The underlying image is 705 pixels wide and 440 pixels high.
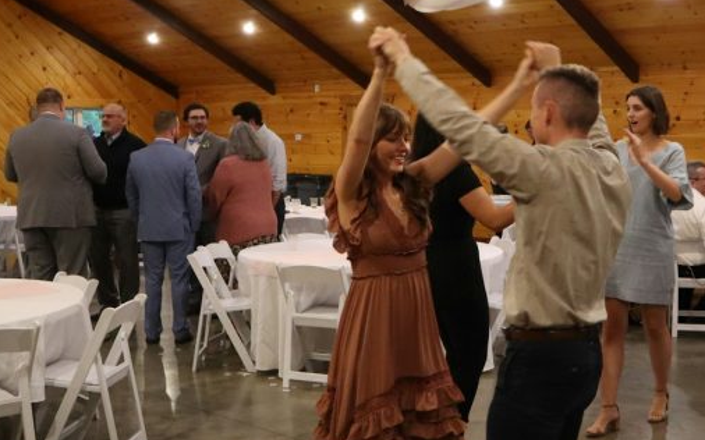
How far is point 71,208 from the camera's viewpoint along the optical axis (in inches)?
281

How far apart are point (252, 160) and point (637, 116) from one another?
3.78m

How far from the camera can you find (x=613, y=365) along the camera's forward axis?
4831 millimetres

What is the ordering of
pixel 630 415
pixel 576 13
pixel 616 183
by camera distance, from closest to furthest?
pixel 616 183 < pixel 630 415 < pixel 576 13

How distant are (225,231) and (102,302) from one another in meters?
1.29

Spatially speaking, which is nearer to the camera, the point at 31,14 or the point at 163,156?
the point at 163,156

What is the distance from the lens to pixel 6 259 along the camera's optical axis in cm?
1193

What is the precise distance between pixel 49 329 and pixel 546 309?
284 cm

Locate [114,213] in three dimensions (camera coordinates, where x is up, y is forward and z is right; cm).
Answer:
(4, 767, -175)

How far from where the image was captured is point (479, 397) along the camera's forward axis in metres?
5.66

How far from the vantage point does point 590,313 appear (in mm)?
2501

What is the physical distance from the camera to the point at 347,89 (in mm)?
15926

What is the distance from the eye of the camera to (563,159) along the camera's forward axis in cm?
243

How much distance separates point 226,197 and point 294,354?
1731 millimetres

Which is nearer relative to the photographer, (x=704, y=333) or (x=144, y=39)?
(x=704, y=333)

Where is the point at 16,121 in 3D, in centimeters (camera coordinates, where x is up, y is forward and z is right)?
(153, 1623, -518)

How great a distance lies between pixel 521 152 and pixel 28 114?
1516 centimetres

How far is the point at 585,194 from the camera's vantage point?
95.9 inches

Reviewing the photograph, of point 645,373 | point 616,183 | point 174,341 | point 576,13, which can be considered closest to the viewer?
point 616,183

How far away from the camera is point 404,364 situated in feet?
10.5

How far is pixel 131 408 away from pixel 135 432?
0.70 metres

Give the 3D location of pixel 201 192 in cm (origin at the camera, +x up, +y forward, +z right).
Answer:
(20, 750, -110)

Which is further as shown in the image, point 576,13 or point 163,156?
point 576,13
